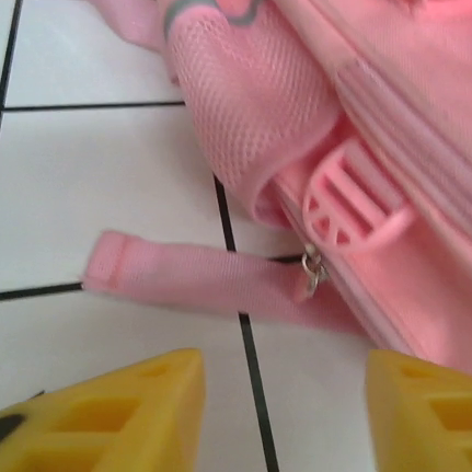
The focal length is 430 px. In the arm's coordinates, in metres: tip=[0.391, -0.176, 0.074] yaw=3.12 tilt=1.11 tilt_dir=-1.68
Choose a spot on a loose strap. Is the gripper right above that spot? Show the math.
Loose strap: pixel (182, 280)
Spot straight below the gripper: (250, 429)
Offset right in the picture: about -0.029 m
Offset up in the picture: about 0.051 m
Picture right, in the arm's axes = (cos(yaw), sin(yaw)) = (cos(3.12), sin(3.12)) = (-1.000, 0.022)
Picture up, in the arm's axes = (-sin(yaw), cos(yaw)) = (-0.022, -1.000)
Move = offset right * picture right + offset up * picture up = -0.029 * (-1.000, 0.022) + 0.051 * (-0.022, -1.000) = (0.028, -0.052) m
New position = tip + move = (0.391, -0.176) + (0.028, -0.052) = (0.419, -0.228) m
Length of the move = sqrt(0.028^2 + (-0.052)^2) = 0.059 m
Lined up (within 0.02 m)? 0.059 >= 0.02, so no
